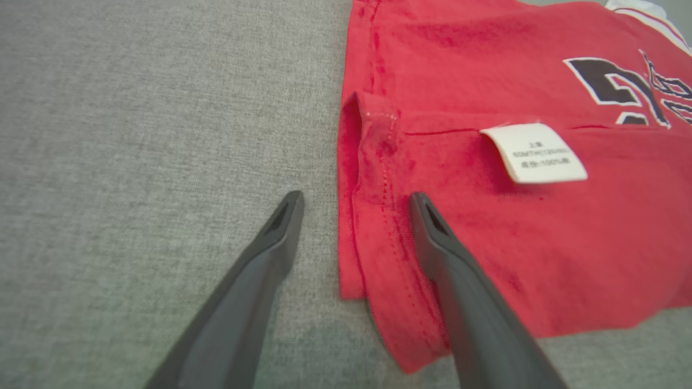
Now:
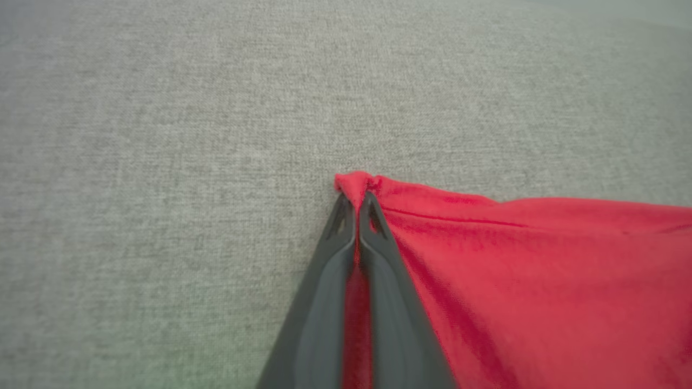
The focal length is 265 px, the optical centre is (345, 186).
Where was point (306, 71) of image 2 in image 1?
out of view
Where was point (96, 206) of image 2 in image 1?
out of view
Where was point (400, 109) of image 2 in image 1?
out of view
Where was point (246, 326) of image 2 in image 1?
[314, 21]
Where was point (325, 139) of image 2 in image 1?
out of view
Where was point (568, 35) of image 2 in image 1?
out of view
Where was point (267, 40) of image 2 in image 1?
out of view
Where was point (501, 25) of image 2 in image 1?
out of view
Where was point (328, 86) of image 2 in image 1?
out of view
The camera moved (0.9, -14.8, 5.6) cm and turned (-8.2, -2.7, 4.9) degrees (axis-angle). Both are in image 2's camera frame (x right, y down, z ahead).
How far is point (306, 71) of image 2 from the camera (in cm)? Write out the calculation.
Same point in image 1: out of view, so can't triangulate
Estimated depth ≈ 11.2 cm
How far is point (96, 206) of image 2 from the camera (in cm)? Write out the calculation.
Same point in image 1: out of view, so can't triangulate
Estimated depth ≈ 8.2 cm
